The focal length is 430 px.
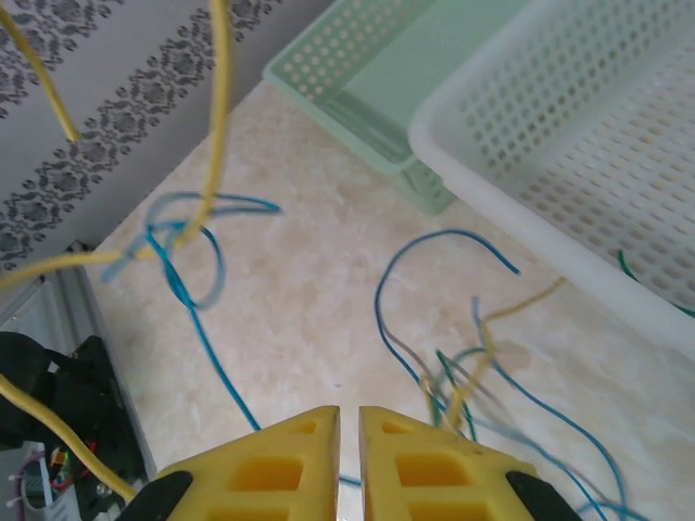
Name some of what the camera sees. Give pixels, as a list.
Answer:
- blue cable (211, 347)

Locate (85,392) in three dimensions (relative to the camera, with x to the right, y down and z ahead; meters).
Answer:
(-0.256, 0.124, 0.413)

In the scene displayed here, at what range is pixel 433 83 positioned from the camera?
451 mm

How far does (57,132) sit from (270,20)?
1.125 feet

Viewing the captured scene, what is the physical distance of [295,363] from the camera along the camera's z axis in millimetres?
367

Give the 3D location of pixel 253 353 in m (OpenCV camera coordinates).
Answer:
(-0.087, 0.081, 0.393)

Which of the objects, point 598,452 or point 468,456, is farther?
point 598,452

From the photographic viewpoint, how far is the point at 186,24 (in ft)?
1.907

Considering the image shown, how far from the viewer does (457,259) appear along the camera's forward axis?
0.345m

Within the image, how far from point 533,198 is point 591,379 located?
0.142 metres

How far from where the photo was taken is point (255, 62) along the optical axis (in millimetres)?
663

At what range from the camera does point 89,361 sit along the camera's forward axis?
18.82 inches

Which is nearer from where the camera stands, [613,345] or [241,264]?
[613,345]

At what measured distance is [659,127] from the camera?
1.022 ft

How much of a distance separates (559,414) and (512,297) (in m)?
0.084

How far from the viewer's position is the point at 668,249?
273mm

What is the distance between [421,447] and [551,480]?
0.231 m

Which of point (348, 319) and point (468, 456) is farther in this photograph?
point (348, 319)
